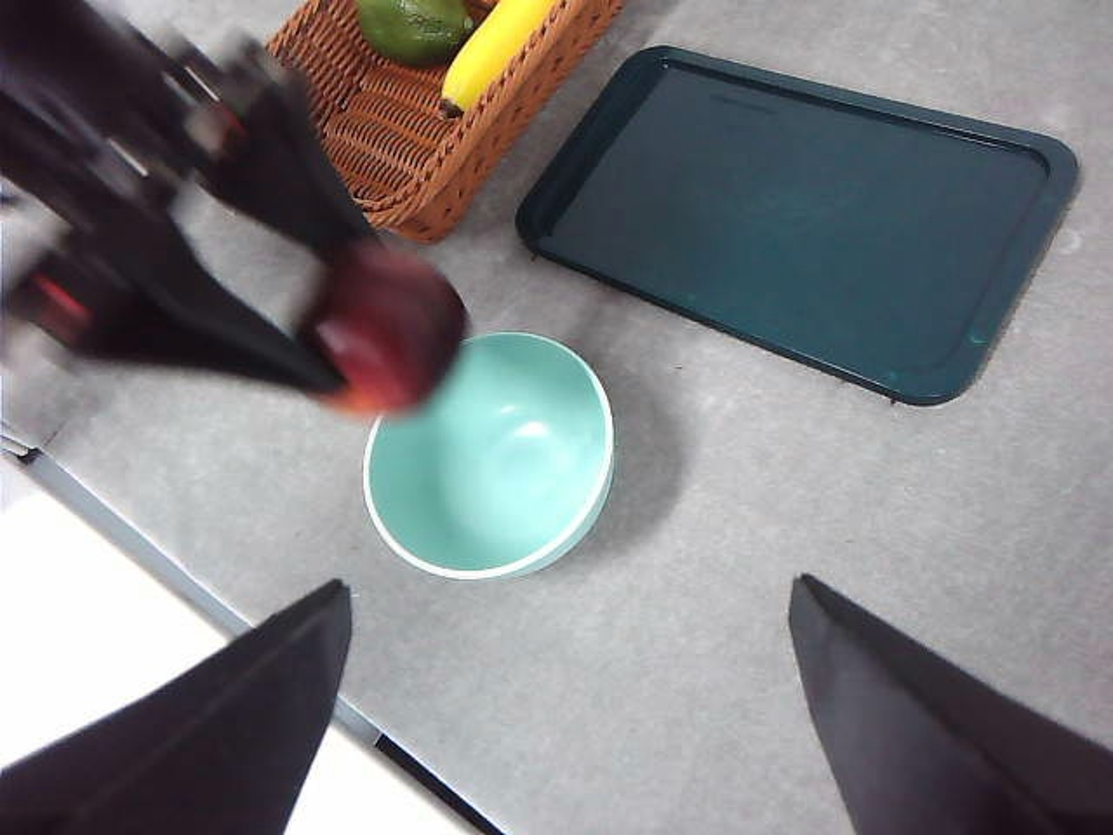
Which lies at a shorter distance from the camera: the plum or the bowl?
plum
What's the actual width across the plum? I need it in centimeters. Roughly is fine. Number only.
4
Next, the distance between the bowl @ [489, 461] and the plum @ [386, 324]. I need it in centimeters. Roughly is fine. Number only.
17
